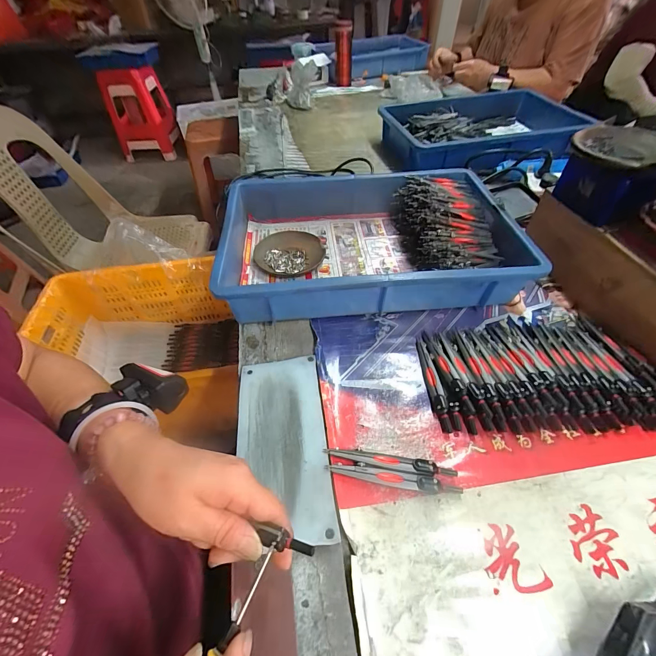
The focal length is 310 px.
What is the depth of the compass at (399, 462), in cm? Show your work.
Edge pixels: (324, 452), (458, 472)
Real size: about 13.7 cm
Size in pixels = sqrt((458 - 324)^2 + (472 - 452)^2) = 135 px
Depth = focal length * real size / size in pixels = 310 * 13.7 / 135 = 31.5 cm
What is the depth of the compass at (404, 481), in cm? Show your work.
Edge pixels: (329, 470), (462, 490)
Real size: about 13.2 cm
Size in pixels = sqrt((462 - 329)^2 + (490 - 470)^2) = 134 px
Depth = focal length * real size / size in pixels = 310 * 13.2 / 134 = 30.5 cm
